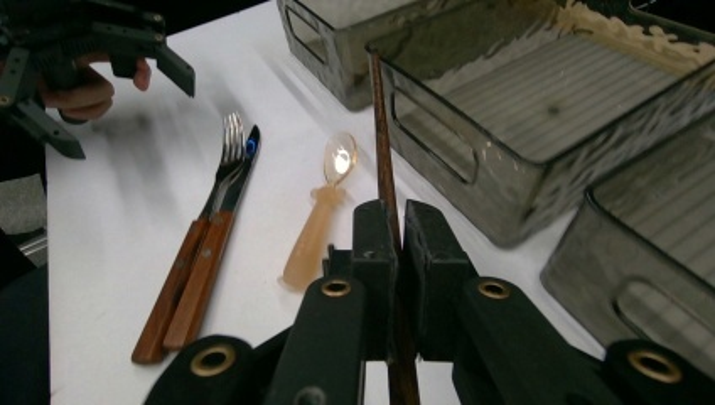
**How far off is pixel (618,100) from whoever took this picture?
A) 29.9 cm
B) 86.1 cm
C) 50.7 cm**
A) 29.9 cm

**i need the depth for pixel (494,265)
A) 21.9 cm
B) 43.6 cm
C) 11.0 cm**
A) 21.9 cm

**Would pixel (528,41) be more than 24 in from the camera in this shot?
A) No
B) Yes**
A) No

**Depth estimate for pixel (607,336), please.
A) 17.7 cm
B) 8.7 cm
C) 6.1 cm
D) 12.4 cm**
A) 17.7 cm

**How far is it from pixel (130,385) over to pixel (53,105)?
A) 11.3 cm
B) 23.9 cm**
B) 23.9 cm

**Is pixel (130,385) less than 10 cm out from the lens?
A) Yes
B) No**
B) No

